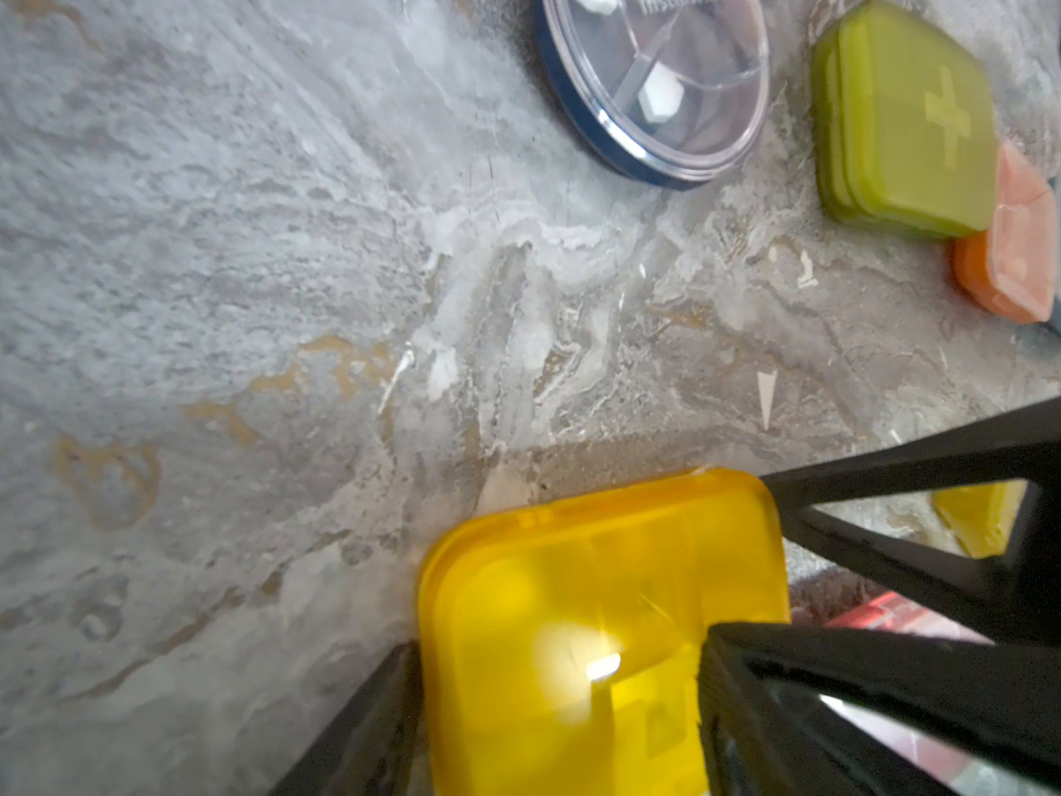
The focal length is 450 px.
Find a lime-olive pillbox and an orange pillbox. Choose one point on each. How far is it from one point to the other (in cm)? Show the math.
Lime-olive pillbox: pixel (905, 117), depth ≈ 15.2 cm
Orange pillbox: pixel (1008, 241), depth ≈ 19.3 cm
Offset in the image plane ≈ 8.1 cm
Depth offset = 19.3 − 15.2 = 4.1 cm
Total distance = √(offset in the image plane² + depth offset²) = √(8.1² + 4.1²) = 9.1 cm
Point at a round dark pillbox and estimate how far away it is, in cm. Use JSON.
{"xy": [656, 90], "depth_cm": 10.9}
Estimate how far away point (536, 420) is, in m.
0.108
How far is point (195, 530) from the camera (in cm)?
7.9
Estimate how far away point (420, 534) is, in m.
0.095
